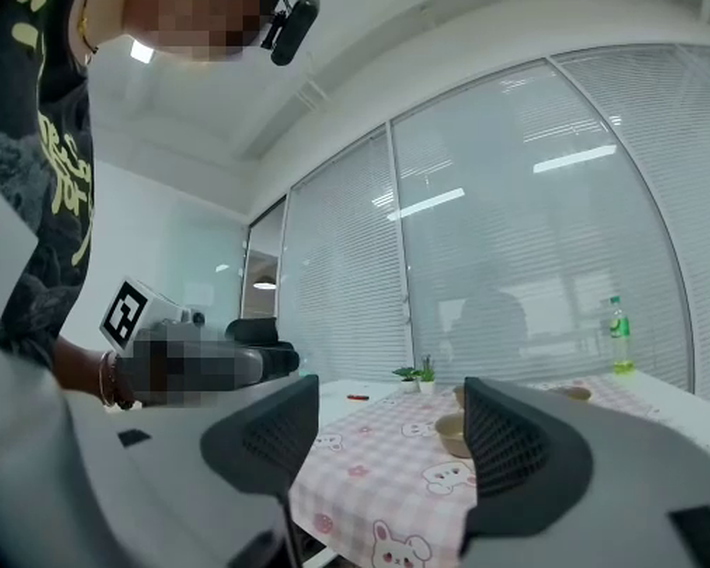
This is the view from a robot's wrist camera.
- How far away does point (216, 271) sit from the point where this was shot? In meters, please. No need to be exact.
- About 2.11 meters
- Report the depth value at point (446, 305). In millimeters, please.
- About 798 millimeters
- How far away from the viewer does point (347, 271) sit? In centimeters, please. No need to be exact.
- About 119 centimeters
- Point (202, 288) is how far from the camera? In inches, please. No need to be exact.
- About 77 inches
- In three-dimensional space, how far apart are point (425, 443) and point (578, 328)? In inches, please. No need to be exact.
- About 25 inches
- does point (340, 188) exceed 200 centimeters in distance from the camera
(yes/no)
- No
